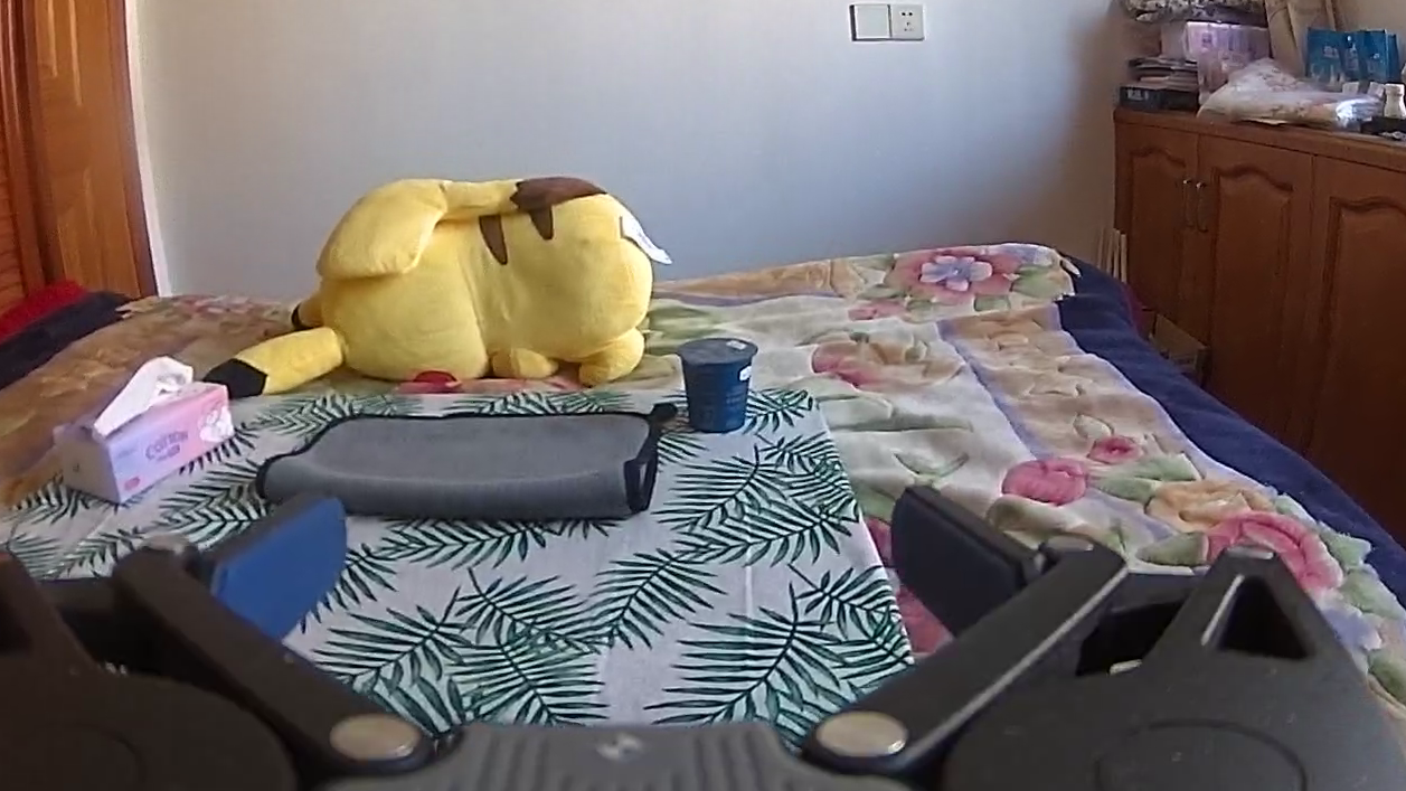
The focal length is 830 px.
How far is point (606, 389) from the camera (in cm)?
86.4
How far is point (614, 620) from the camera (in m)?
0.431
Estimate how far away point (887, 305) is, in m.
1.021
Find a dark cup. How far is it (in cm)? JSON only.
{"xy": [715, 366], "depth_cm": 66.0}
